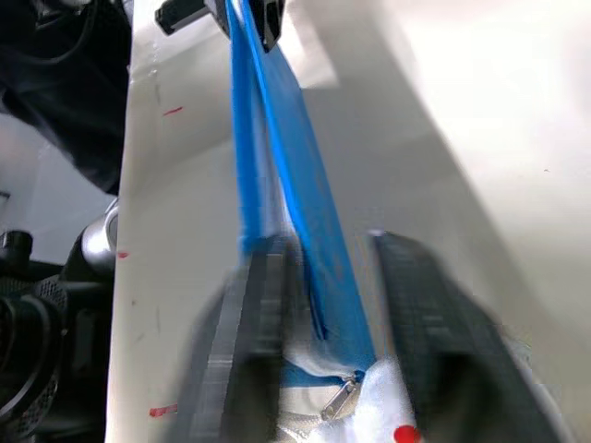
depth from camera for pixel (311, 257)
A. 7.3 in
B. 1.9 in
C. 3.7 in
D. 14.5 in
C.
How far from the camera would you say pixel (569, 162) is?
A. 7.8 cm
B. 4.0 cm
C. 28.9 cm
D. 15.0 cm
D.
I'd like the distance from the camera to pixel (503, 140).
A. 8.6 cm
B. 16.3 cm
B.
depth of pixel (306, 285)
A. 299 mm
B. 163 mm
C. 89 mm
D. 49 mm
C.
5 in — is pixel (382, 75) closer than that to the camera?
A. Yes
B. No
B.
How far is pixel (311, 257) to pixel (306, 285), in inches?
0.3 in
